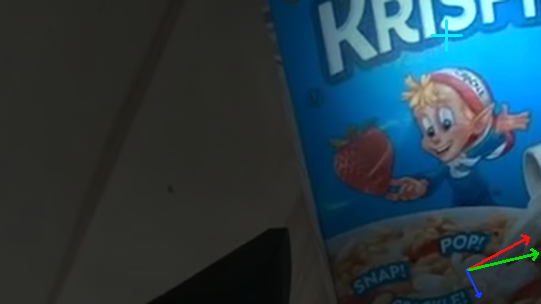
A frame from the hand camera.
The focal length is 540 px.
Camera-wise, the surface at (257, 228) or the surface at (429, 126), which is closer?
surface at (429, 126)
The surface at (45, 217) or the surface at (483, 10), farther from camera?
surface at (45, 217)
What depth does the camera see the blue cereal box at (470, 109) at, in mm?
95
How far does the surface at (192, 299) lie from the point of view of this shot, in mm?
75
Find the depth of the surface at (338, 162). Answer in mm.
97
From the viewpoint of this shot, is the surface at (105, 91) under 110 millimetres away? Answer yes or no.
no
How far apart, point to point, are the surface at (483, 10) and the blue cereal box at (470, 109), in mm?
18
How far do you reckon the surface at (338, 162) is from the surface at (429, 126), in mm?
18
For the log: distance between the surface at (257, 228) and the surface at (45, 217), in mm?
51
